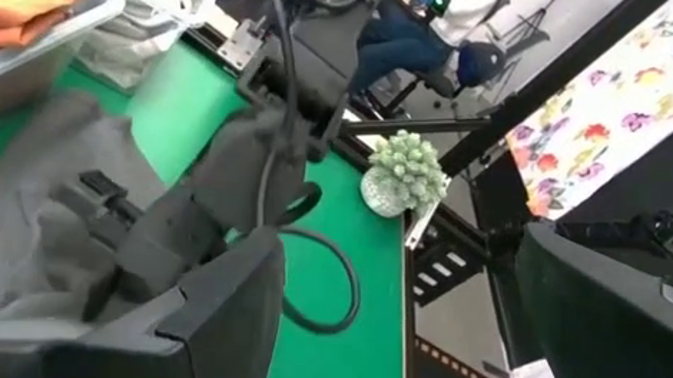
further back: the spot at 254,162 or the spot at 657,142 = the spot at 657,142
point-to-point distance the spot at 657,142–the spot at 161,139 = 267.1 cm
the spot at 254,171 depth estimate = 29.1 cm
